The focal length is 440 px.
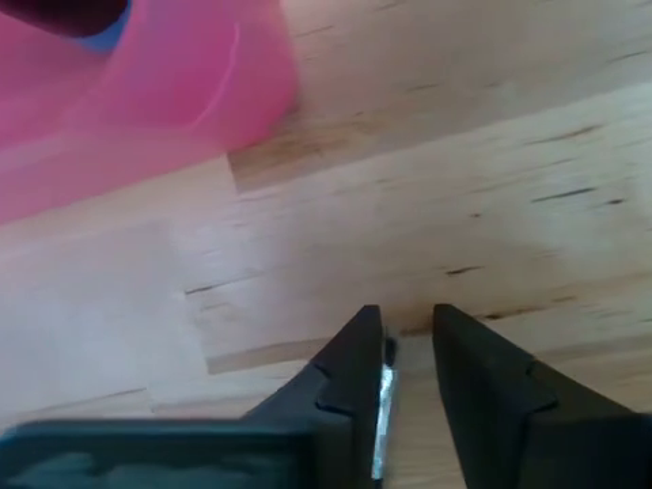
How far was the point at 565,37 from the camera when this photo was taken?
0.09 metres

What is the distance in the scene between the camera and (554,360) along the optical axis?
0.10 m

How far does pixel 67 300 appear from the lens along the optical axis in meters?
0.14

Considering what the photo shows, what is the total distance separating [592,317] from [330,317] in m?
0.06

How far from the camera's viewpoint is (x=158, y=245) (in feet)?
0.42

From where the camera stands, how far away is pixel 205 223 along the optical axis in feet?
0.40

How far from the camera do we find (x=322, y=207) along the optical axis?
0.372ft

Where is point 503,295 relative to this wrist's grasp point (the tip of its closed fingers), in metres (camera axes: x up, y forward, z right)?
(0.006, -0.004, 0.021)

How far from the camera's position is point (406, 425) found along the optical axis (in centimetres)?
11.4

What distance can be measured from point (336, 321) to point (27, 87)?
0.11 m

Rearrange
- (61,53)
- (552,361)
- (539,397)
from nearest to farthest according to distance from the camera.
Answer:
1. (539,397)
2. (552,361)
3. (61,53)

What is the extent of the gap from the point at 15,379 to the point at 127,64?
138 mm

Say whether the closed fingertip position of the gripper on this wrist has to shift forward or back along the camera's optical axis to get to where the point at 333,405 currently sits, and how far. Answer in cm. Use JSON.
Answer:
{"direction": "back", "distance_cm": 4.8}

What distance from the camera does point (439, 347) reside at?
0.09 metres

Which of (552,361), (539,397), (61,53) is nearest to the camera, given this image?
(539,397)

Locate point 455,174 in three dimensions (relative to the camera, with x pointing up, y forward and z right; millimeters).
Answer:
(17, 103, 31)

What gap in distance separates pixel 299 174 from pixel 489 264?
0.05 m

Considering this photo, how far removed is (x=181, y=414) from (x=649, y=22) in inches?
6.12

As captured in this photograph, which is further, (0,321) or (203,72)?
(0,321)

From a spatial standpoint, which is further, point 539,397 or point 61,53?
point 61,53

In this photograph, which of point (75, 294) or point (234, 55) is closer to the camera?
point (234, 55)

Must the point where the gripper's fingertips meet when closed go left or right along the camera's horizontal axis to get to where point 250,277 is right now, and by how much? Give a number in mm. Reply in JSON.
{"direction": "left", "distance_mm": 42}

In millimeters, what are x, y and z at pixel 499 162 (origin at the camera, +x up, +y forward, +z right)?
(19, 100, 41)

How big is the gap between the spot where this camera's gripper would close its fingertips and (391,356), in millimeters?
13

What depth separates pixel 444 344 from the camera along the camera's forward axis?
89 mm

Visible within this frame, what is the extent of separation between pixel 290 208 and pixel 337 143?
21mm

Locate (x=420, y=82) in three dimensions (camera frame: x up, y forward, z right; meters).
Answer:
(0.039, 0.103, 0.023)
